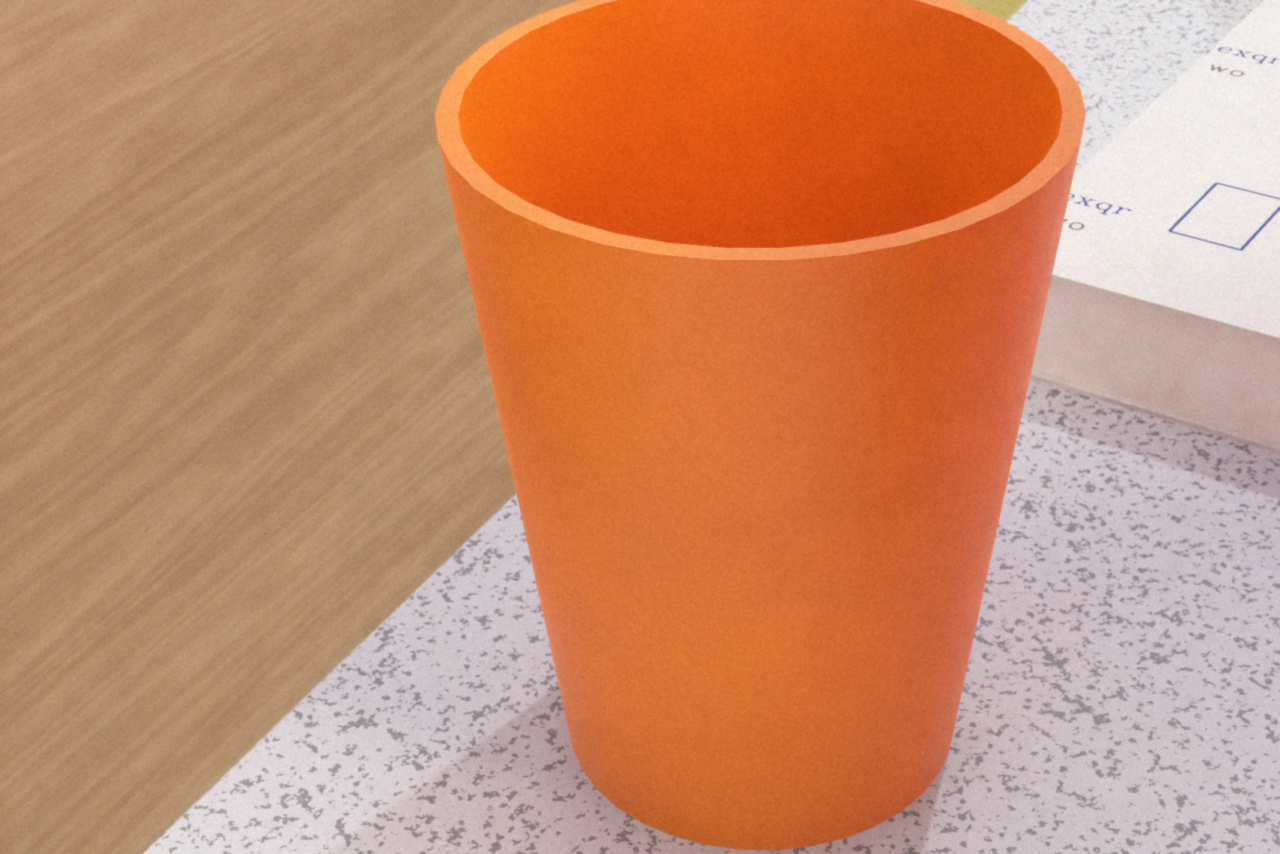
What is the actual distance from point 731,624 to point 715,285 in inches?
2.23

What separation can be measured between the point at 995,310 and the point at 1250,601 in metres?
0.119

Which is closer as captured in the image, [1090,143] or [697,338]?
[697,338]

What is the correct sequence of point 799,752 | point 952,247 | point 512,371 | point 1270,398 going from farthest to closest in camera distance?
point 1270,398 → point 799,752 → point 512,371 → point 952,247

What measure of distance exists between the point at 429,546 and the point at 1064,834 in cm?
53.1

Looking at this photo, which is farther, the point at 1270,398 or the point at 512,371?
the point at 1270,398

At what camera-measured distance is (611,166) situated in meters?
0.359

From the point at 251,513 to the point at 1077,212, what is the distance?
36.9 centimetres

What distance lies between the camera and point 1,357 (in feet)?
2.099

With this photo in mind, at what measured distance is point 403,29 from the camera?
2.521 feet

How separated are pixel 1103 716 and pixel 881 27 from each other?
0.112 m

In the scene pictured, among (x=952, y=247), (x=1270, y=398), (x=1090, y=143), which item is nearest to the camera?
(x=952, y=247)

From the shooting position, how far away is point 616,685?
0.342m

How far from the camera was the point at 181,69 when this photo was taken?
2.216 feet

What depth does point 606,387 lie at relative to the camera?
0.304 m

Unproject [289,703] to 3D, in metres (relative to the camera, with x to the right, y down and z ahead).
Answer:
(-0.118, 0.093, 0.810)

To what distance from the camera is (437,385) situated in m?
0.843

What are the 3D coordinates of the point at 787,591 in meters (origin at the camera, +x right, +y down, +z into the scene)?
(0.020, 0.022, 0.319)

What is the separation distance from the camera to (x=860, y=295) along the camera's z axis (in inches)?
11.40

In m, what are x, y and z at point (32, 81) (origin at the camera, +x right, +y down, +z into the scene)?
(-0.157, -0.089, 0.624)

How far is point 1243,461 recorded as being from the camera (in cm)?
43.3

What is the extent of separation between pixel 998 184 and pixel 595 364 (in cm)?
7.4

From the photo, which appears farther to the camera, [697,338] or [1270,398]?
[1270,398]
